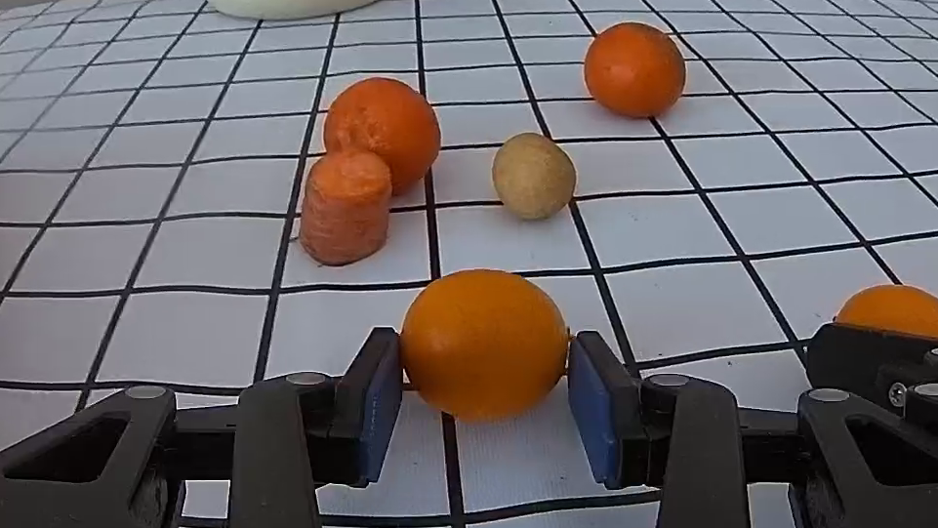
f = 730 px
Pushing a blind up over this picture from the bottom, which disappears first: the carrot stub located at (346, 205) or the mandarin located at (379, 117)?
the carrot stub
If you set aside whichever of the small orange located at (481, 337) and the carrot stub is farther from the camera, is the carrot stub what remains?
no
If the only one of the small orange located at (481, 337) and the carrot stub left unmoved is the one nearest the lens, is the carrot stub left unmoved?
no
